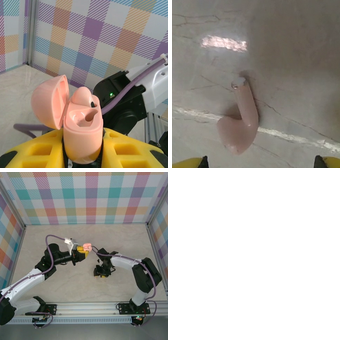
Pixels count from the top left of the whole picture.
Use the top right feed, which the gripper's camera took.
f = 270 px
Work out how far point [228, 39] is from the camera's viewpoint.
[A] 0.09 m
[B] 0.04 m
[A] 0.09 m
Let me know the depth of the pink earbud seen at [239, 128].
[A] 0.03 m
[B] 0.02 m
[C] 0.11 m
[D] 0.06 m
[C] 0.11 m
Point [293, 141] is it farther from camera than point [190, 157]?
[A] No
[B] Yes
[A] No
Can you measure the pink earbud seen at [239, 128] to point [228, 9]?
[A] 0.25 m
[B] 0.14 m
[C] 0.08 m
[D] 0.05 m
[D] 0.05 m
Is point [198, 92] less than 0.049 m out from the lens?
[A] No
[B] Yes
[A] No
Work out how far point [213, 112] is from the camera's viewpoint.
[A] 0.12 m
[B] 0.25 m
[A] 0.12 m
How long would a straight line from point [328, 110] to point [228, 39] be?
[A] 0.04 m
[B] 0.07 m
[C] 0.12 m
[A] 0.04 m
